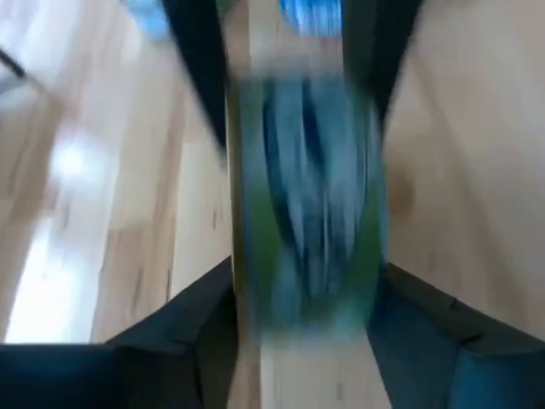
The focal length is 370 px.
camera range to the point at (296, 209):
77 mm
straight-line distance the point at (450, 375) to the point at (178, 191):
165 mm
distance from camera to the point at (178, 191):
200 mm
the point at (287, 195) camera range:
77 mm
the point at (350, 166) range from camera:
78 mm
